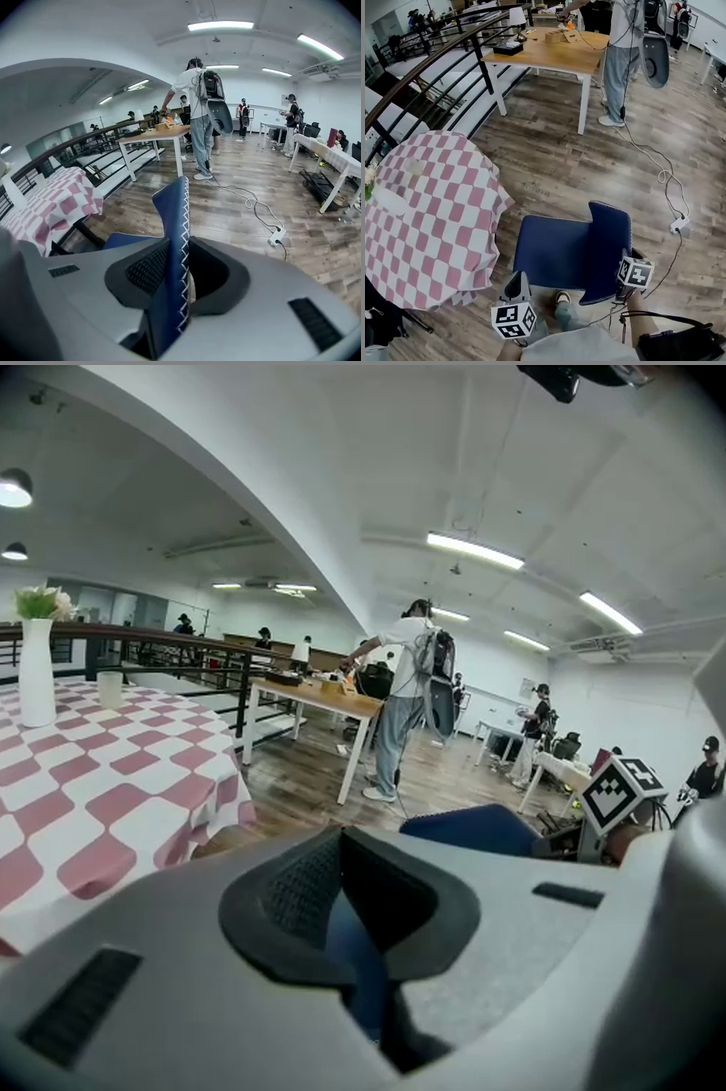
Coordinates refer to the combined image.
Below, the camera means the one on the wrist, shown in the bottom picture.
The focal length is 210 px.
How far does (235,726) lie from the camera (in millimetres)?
1854

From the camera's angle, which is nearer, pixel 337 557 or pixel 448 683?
pixel 448 683

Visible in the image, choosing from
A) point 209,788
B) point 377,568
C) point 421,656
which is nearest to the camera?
point 209,788

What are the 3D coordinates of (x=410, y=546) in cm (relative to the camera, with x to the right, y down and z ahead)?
(91.4, -321.6, 311.1)

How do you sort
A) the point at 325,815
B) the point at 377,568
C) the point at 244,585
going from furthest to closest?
1. the point at 244,585
2. the point at 377,568
3. the point at 325,815

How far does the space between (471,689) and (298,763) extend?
5404mm

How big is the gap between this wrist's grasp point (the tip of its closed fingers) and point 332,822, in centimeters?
140.2

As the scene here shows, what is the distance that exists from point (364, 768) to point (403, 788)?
472 mm

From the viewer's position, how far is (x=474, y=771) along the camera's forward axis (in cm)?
341.1

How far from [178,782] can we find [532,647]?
7540 millimetres

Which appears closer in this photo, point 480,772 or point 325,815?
point 325,815

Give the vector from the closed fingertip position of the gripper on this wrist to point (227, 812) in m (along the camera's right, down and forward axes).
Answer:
(-0.277, 0.129, 0.273)

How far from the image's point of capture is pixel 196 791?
10.69 inches

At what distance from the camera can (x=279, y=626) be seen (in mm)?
5400

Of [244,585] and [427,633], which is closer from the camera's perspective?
[427,633]

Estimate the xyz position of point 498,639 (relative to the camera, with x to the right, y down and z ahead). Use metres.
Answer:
(3.816, -2.434, 5.305)

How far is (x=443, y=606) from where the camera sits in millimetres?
5219

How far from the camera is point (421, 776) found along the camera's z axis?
8.421 ft

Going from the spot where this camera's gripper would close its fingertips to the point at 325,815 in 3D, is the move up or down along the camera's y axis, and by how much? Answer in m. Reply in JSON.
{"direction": "down", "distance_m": 0.561}

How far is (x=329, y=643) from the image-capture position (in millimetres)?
5539

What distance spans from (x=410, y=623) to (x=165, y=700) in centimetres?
165.6

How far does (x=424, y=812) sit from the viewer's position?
5.917ft

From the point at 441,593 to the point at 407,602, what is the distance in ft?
3.517

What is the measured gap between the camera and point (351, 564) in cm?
321.5

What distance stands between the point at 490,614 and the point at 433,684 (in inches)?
205.41

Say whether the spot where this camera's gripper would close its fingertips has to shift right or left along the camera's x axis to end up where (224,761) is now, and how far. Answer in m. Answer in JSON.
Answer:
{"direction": "left", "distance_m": 0.273}

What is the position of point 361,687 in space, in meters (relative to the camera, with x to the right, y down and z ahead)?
(-0.025, -0.552, 2.894)
